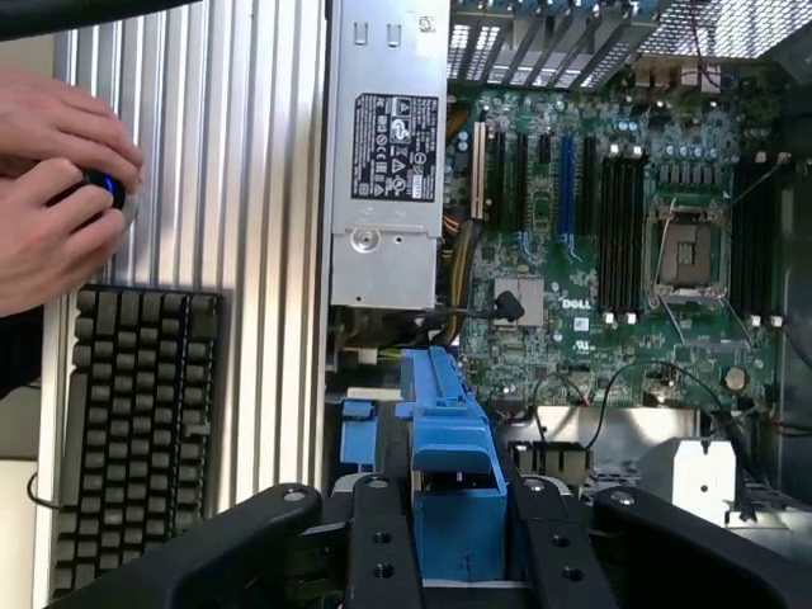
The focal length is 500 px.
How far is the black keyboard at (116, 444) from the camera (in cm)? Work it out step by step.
Physical size ≈ 12.1 cm
Edge pixels: (66, 440), (205, 453)
Size in the image = √((205 - 66)² + (453 - 440)²) = 140 px
Depth = focal length · physical size / size in the image = 500 · 12.1 / 140 = 43.2 cm
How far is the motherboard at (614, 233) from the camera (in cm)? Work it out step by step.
Physical size ≈ 25.5 cm
Edge pixels: (614, 95), (614, 372)
Size in the image = 372 - 95 = 277 px
Depth = focal length · physical size / size in the image = 500 · 25.5 / 277 = 46.0 cm
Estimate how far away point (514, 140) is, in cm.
45.3
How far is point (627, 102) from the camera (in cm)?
45.6
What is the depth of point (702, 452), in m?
0.377
